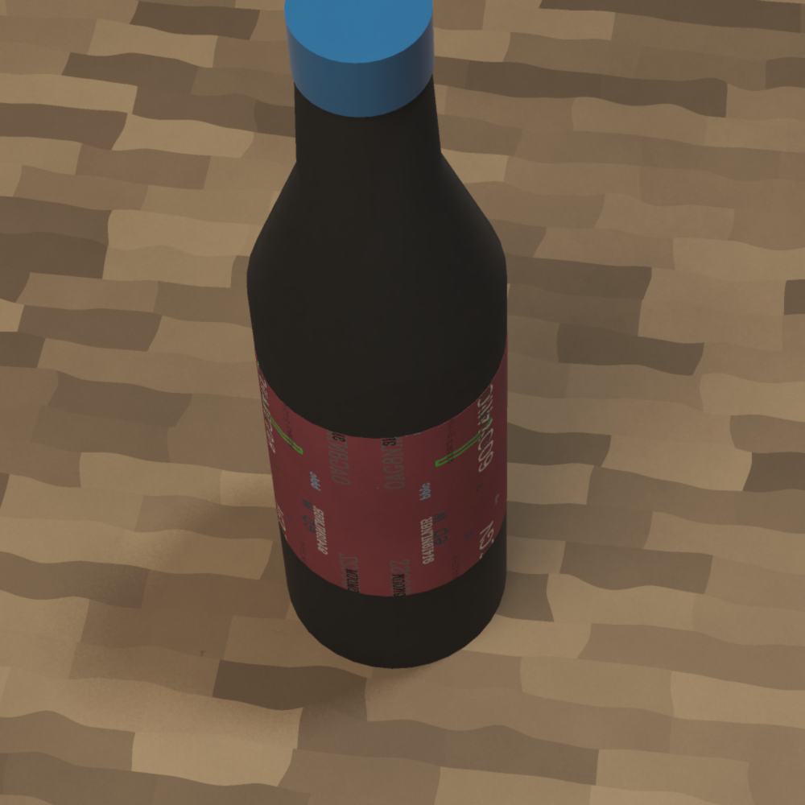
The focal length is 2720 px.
3D distance between the bottle at 381,349 and the spot at pixel 439,632	13.2 cm
the bottle at 381,349 depth value	60.4 cm
depth to the spot at pixel 447,513	66.5 cm
